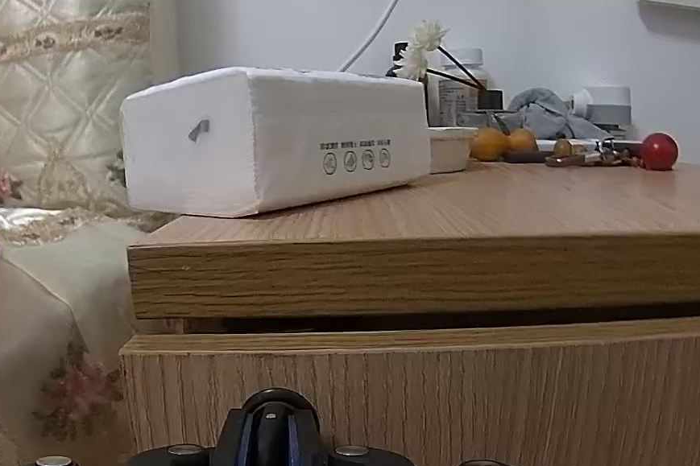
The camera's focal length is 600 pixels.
width of the white tissue pack (m) = 0.05
